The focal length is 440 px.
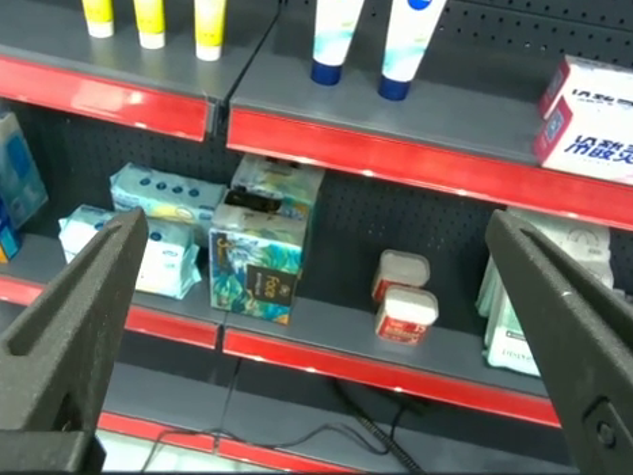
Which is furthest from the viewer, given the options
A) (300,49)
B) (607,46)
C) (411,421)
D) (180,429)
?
(411,421)

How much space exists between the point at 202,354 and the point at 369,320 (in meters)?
0.48

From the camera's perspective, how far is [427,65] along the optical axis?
57.8 centimetres

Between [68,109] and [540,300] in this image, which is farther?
[68,109]

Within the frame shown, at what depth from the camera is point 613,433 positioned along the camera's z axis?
0.262 feet

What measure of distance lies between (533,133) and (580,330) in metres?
0.46

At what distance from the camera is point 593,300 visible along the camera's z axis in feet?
0.32

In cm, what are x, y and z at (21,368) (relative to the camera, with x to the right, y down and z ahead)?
(-5.3, 2.3, 7.5)

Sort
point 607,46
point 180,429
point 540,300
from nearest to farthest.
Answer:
1. point 540,300
2. point 607,46
3. point 180,429

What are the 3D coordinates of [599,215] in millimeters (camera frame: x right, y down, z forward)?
(279, -22, 453)

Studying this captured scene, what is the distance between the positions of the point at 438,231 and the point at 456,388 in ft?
1.02

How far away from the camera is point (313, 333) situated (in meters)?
0.73

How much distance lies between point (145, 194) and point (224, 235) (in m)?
0.24

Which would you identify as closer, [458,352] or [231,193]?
[231,193]

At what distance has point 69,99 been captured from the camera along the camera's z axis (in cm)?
44.1

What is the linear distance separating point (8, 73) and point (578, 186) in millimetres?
583

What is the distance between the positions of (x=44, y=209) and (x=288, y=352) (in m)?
0.54

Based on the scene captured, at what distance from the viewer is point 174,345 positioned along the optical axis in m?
1.05

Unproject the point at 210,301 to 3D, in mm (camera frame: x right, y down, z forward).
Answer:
(-178, 109, 739)

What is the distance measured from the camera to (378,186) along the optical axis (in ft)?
2.80

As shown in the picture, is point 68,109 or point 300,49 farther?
point 300,49

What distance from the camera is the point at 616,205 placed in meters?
0.45

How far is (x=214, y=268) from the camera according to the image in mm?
653
